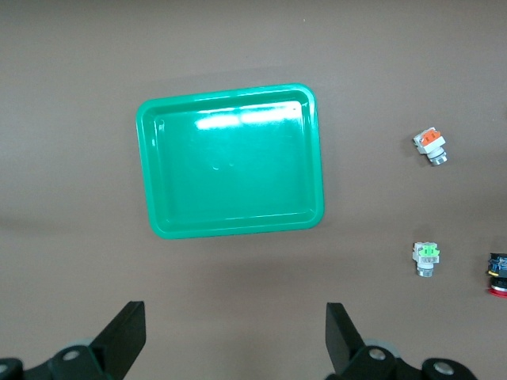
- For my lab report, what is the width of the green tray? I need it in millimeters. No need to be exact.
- 335 mm
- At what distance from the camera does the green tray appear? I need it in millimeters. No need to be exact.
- 597 mm
